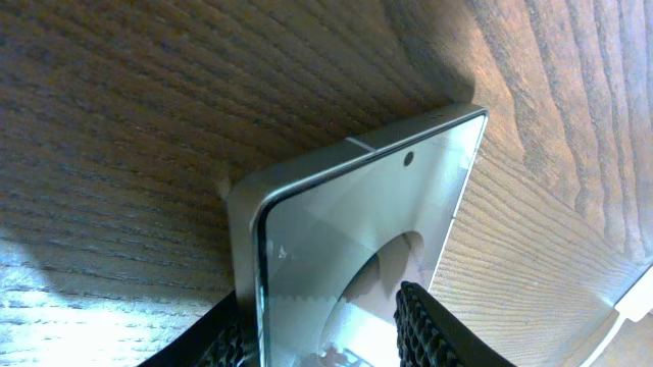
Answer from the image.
Q: Can you measure the surface at (353,322) to the surface at (456,282)?
a: 4.0 cm
b: 7.3 cm
A: b
Q: Give me the range from the camera to the surface at (28,89).
a: 2.1 cm
b: 4.9 cm
c: 3.2 cm
A: b
Q: For the surface at (288,310) and the surface at (623,126), which is farther from the camera?
a: the surface at (288,310)
b: the surface at (623,126)
A: b
Q: Give me the depth of the surface at (292,206).
a: 2.3 cm
b: 7.2 cm
c: 4.1 cm
d: 1.3 cm
A: b
